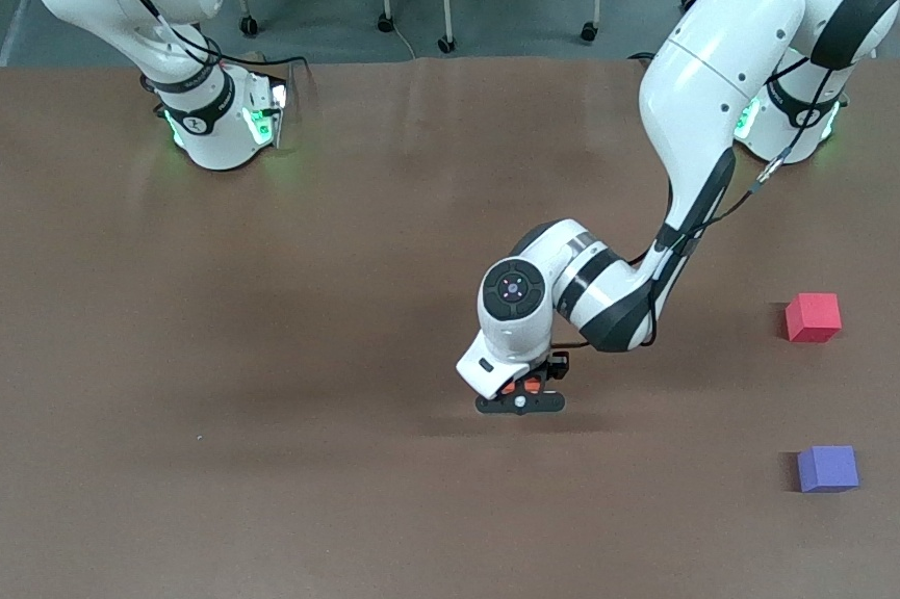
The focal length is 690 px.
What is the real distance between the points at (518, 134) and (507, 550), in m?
0.768
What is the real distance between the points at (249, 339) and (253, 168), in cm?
35.0
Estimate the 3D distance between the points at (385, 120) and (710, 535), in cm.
96.2
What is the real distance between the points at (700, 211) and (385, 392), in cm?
61.0
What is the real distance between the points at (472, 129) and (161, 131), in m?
0.597
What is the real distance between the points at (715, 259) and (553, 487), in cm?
49.8
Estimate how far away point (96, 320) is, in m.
1.185
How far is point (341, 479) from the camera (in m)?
1.085
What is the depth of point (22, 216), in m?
1.269
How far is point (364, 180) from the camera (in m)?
1.284
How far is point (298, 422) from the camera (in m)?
1.121
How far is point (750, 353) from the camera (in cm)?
114.6
